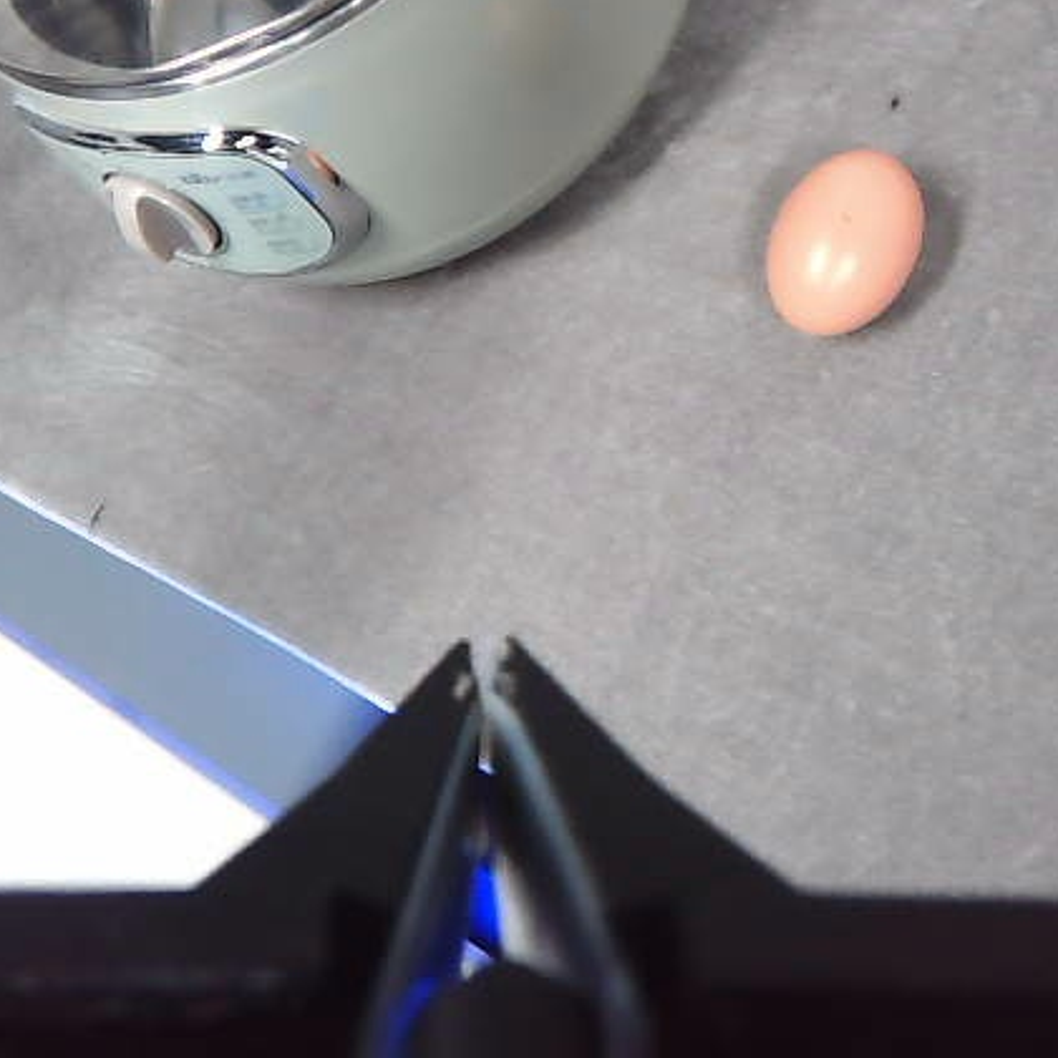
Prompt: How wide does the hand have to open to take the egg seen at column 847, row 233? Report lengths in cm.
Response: 4.4 centimeters

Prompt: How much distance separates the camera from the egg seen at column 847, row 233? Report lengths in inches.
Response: 13.3 inches

